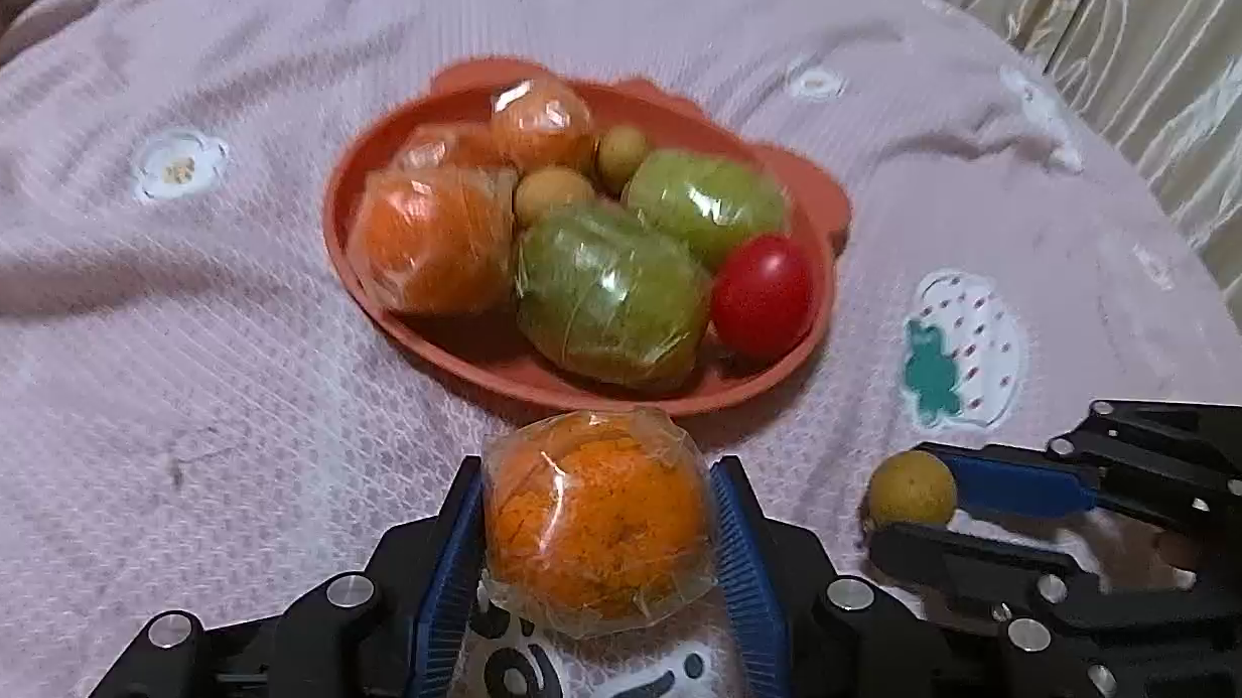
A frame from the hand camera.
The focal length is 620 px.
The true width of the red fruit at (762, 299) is 2.6 centimeters.
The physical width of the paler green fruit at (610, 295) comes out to 4.9 centimeters.
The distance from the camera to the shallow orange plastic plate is 15.8 centimeters.
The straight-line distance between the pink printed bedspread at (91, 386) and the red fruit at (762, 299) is 18.4 centimeters.
